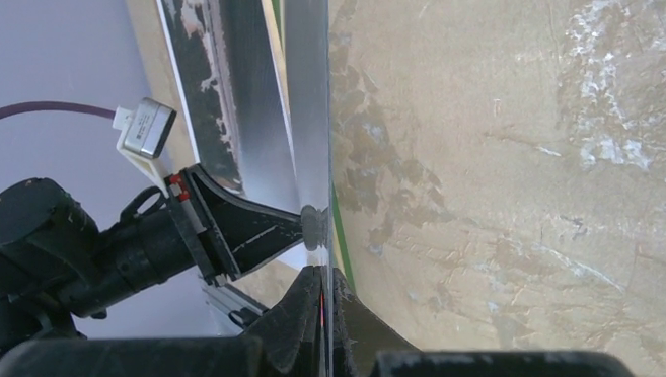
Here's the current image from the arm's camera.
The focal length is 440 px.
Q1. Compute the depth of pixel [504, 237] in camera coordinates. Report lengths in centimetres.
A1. 26.1cm.

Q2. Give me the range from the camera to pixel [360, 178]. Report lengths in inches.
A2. 14.0in.

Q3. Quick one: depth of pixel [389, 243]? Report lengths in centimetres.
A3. 34.8cm.

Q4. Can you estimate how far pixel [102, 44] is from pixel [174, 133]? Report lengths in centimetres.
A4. 19.7cm.

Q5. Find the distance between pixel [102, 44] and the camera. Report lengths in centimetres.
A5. 72.9cm.

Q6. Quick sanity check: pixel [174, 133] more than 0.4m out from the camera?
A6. Yes.

